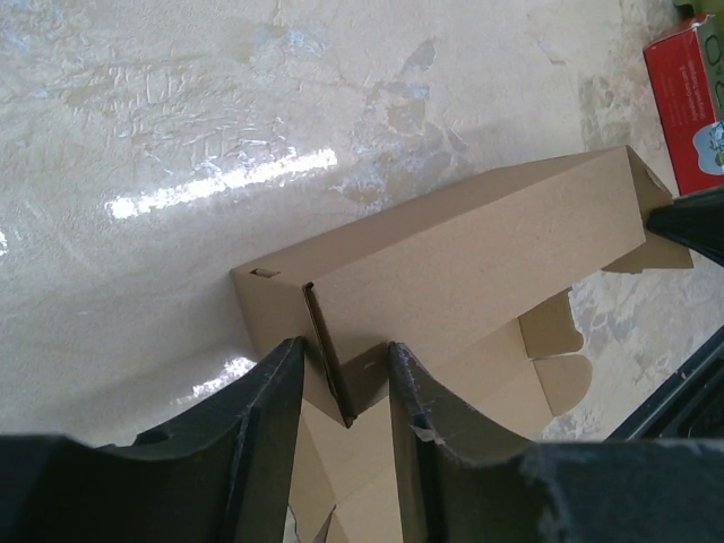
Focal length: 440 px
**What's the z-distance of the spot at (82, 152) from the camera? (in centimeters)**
17.8

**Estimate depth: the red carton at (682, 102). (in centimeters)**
39.1

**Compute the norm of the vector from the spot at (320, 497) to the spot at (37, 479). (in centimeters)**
22.9

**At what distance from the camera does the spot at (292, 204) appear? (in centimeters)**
22.5

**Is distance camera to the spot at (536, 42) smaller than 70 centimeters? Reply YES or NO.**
YES.

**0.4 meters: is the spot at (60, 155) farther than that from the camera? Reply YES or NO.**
NO.

